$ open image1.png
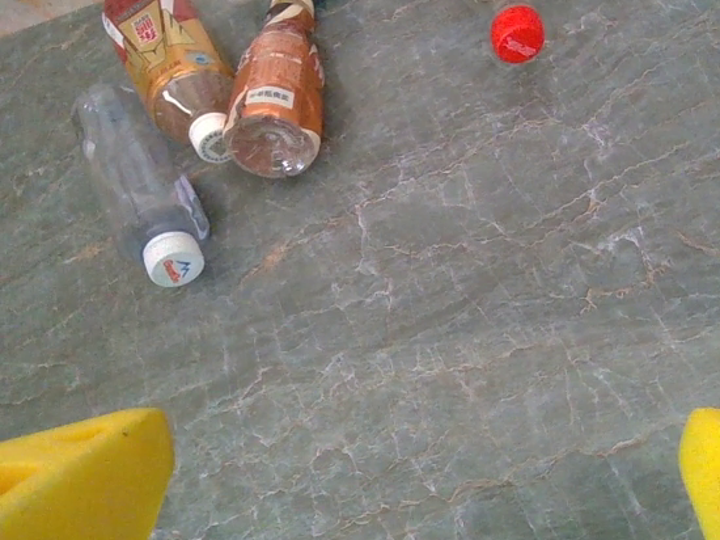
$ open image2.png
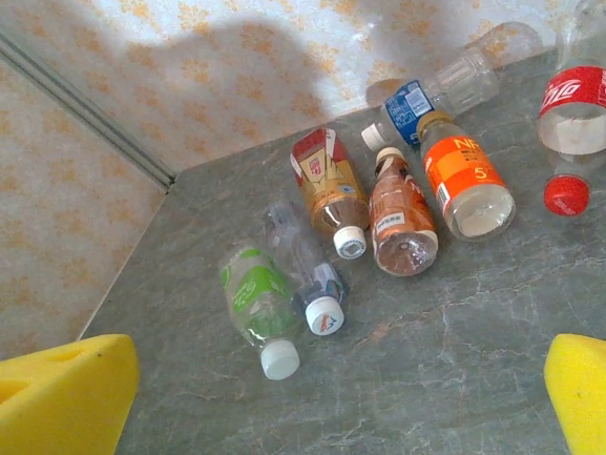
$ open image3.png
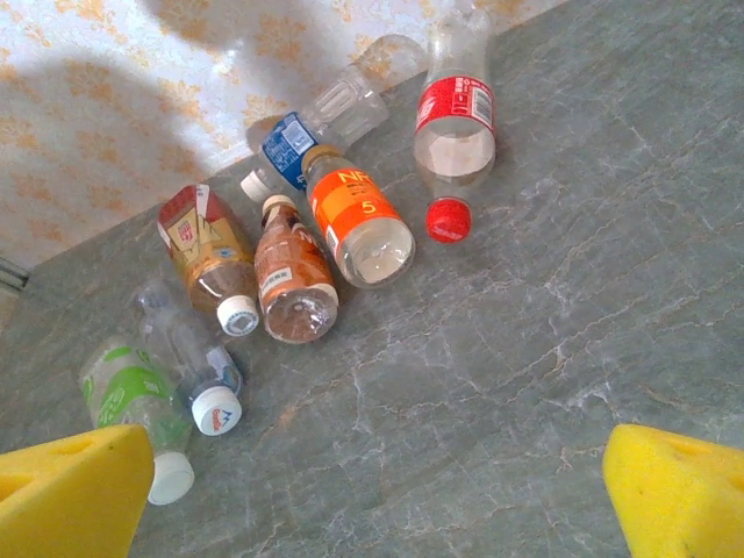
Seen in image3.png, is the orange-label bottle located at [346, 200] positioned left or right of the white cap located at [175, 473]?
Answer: right
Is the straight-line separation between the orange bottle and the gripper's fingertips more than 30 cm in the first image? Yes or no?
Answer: No
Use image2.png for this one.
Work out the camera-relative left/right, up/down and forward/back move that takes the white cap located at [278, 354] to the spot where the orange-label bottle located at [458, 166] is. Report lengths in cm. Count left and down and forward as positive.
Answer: -15.6, -16.4, -0.4
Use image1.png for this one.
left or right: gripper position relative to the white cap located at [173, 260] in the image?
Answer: right
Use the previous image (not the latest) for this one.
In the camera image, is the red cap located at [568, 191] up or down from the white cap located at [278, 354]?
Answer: up
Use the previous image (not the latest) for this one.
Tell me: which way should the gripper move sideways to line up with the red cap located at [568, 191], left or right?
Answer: right
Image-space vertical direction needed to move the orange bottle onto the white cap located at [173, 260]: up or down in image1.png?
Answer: down
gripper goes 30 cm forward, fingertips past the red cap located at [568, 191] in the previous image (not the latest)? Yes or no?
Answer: Yes
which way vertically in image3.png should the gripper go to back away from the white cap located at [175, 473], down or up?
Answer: up
